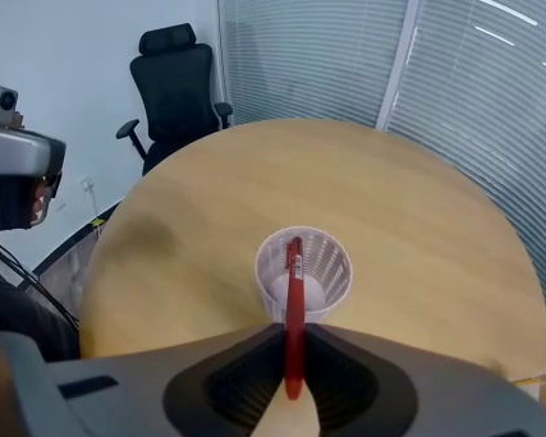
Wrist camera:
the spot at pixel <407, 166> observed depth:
459 mm
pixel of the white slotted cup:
<322, 268>
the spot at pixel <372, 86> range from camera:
583 mm
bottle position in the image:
no bottle in view
